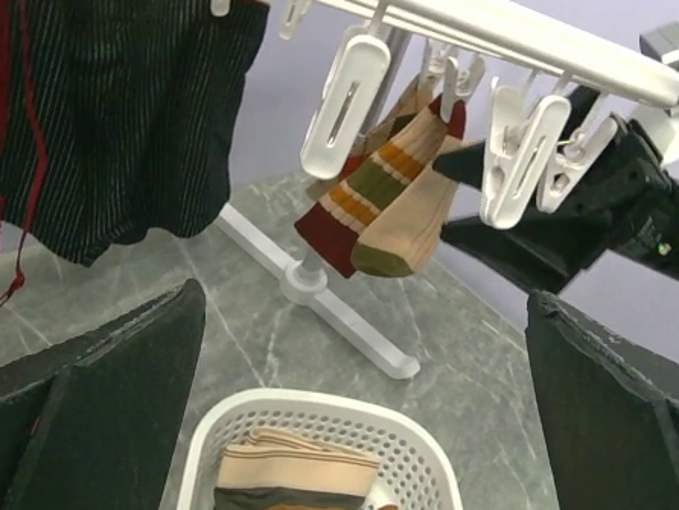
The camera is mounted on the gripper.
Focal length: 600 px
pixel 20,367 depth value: 4 inches
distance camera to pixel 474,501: 25 inches
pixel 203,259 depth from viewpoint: 31 inches
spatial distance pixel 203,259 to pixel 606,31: 24 inches
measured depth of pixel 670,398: 3 inches
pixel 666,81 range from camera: 12 inches
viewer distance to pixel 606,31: 29 inches
